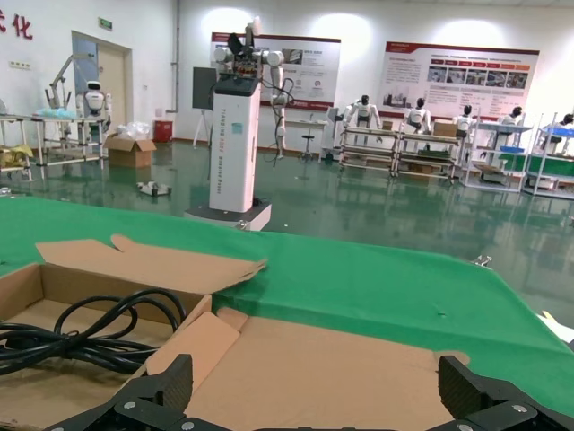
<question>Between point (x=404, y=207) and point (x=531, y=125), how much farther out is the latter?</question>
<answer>Approx. 1.6 meters.</answer>
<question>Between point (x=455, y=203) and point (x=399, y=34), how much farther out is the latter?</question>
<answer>Approx. 1.5 meters.</answer>
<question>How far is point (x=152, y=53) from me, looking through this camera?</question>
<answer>Approx. 6.6 meters.</answer>
